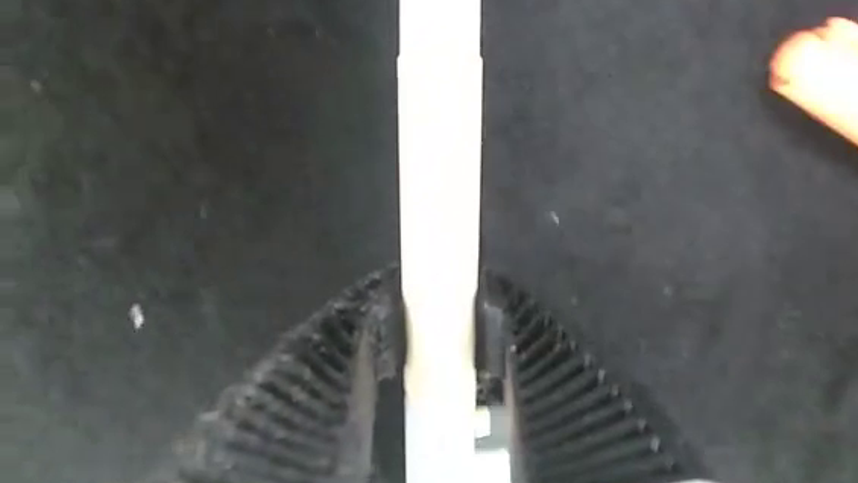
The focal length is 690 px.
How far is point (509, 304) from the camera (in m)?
0.122
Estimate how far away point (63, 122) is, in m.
0.132
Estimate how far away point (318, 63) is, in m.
0.129
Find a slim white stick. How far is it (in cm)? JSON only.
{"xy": [441, 66], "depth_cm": 11.4}
